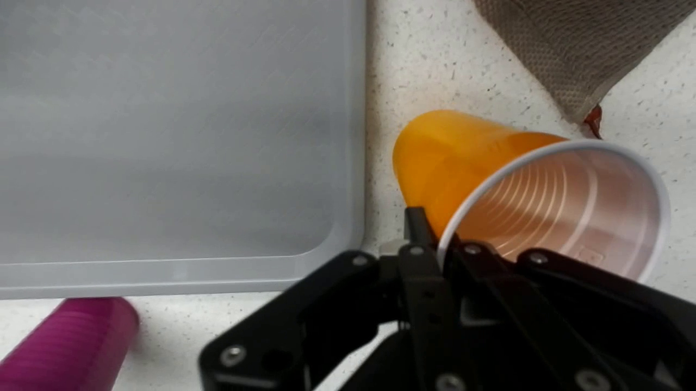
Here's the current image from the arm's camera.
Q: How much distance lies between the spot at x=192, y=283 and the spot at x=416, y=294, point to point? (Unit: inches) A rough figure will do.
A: Best guess: 9 in.
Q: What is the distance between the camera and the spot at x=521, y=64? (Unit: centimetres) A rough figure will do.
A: 22 cm from the camera.
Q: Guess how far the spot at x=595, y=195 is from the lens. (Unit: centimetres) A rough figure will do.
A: That's 17 cm.
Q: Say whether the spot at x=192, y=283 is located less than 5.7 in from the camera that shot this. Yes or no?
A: no
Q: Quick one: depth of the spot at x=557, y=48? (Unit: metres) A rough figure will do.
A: The depth is 0.21 m.
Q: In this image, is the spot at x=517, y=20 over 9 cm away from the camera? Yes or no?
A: yes
